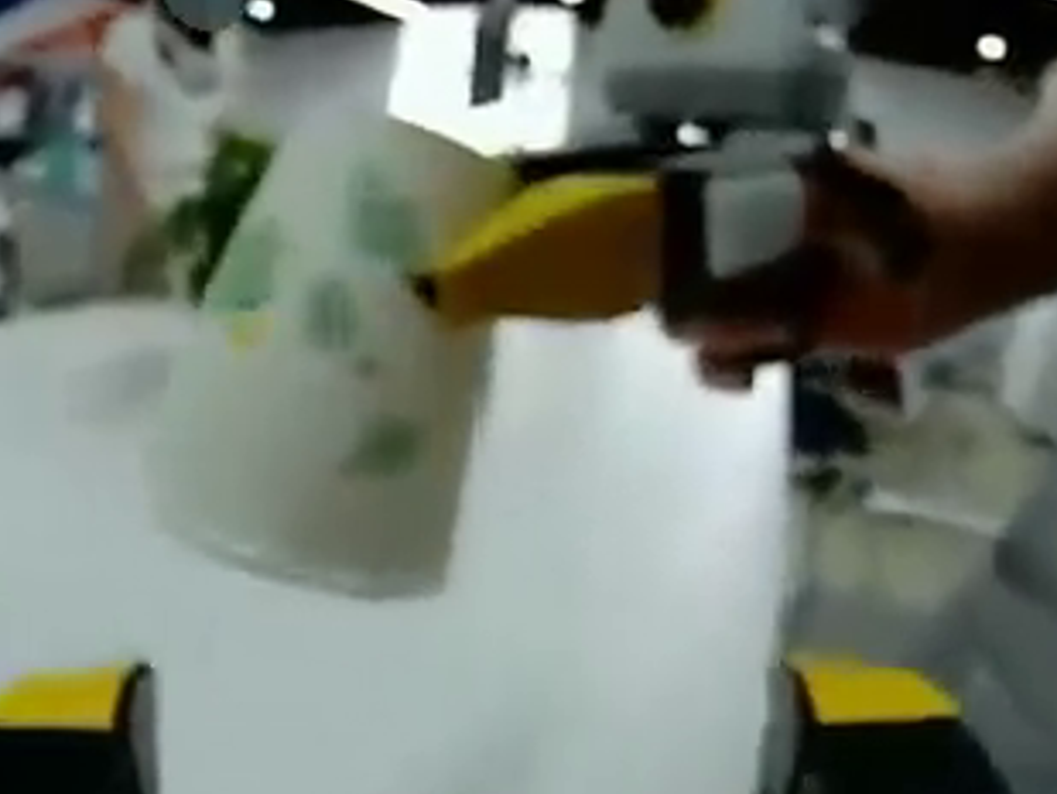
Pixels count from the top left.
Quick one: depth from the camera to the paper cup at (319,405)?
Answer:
Estimated at 12.4 cm.
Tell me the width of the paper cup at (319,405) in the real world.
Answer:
Best guess: 5.6 cm.
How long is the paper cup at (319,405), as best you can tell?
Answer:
About 8.4 cm.
